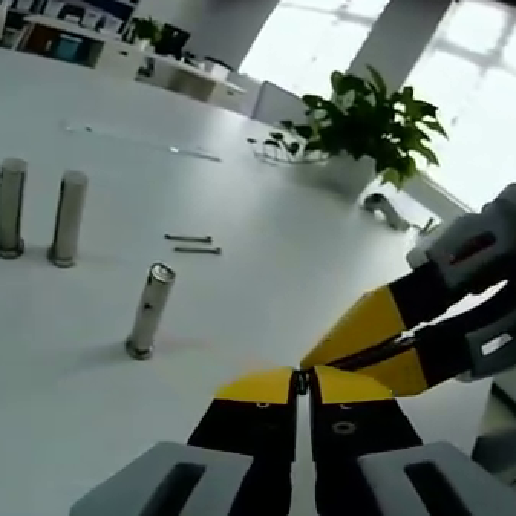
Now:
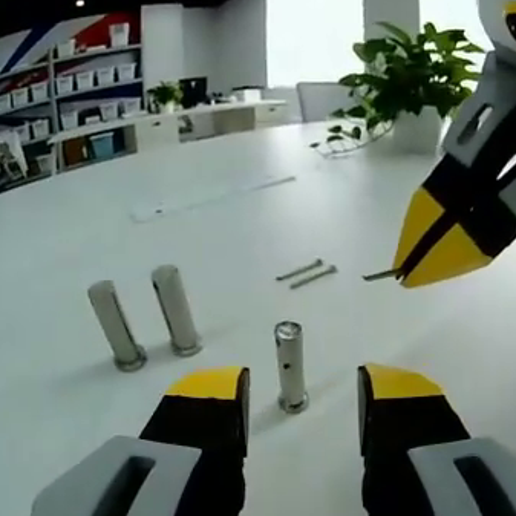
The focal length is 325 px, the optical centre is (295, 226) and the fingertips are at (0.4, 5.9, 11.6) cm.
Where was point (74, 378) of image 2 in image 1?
out of view
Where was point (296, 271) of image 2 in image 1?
[185, 238]
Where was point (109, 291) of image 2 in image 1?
[20, 171]
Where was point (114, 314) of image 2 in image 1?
[14, 196]
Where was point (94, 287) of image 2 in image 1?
[8, 161]
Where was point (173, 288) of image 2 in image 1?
[77, 197]
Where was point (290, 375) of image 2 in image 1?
[148, 318]
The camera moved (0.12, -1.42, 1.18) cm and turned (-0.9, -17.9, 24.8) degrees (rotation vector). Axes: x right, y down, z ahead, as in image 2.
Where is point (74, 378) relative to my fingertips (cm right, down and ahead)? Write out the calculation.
In image 1: out of view, so can't triangulate
Estimated depth ≈ 17.5 cm
Right of the camera ≈ -16.0 cm
Down from the camera ≈ 11.0 cm
From the fingertips = (right, down, depth) − fingertips = (-16.0, 11.0, 17.5) − (0.4, 5.9, 11.6) = (-16.4, 5.1, 5.9) cm
Between the fingers? no
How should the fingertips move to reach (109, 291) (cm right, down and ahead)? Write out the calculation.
In image 1: (20, 171)
Lens distortion: too large to triangulate
Estimated depth ≈ 17.5 cm
Right of the camera ≈ -11.5 cm
Down from the camera ≈ 4.0 cm
From the fingertips = (right, down, depth) − fingertips = (-11.5, 4.0, 17.5) − (0.4, 5.9, 11.6) = (-11.9, -1.9, 5.9) cm
Between the fingers? no
